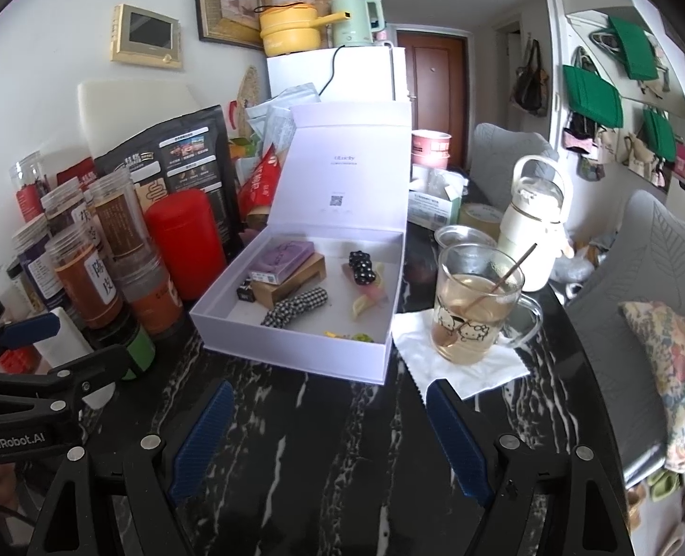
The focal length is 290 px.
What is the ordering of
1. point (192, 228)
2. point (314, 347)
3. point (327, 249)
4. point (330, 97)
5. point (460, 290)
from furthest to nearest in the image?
1. point (330, 97)
2. point (327, 249)
3. point (192, 228)
4. point (314, 347)
5. point (460, 290)

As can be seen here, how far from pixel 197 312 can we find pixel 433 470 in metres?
0.301

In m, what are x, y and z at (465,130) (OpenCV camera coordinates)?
(1.644, -1.983, 3.268)

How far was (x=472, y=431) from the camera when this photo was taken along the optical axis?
0.074 metres

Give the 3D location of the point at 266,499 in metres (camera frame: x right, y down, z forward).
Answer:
(-0.063, 0.184, 0.185)

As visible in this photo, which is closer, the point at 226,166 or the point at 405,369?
the point at 405,369

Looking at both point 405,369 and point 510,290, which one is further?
point 405,369

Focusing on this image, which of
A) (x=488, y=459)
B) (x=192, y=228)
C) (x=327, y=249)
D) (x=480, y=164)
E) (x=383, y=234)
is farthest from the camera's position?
(x=480, y=164)

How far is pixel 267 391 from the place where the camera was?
279 millimetres

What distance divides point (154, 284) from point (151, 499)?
335mm

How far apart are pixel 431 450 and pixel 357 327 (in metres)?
0.170

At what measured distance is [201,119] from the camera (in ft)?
1.296

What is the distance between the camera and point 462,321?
0.250 metres

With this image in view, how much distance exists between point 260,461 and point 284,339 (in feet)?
0.399

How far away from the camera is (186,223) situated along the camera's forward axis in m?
0.345

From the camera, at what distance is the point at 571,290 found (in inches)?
55.13

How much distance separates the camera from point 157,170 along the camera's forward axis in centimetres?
38.6

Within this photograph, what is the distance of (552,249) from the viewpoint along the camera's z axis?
326 millimetres

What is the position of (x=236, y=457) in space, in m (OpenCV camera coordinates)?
(-0.097, 0.164, 0.216)

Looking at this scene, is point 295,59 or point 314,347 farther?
point 295,59

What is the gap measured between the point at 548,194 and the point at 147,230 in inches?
20.66

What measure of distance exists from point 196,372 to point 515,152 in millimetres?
877

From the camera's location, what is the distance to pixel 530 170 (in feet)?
1.765
